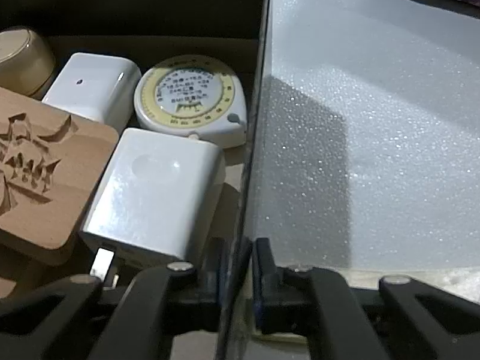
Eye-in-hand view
### Is the carved wooden coaster at pixel 18,163 lost if only the left half of the frame is kept?
No

### To drag the carved wooden coaster at pixel 18,163 away from the centre of the photo, which way should it be pulled, left or right?
Left

### If the left and right halves of the photo were swapped, would the white earbud case at pixel 93,85 end up in the right half?
Yes

### Would a gripper starting at the left edge of the image have less or more risk of hitting the white charger at pixel 156,196 than one at the right edge?
More

### The cream cloth at pixel 473,286 sits toward which compass direction, west or east, if this photo was taken with the camera level and looking north?
East

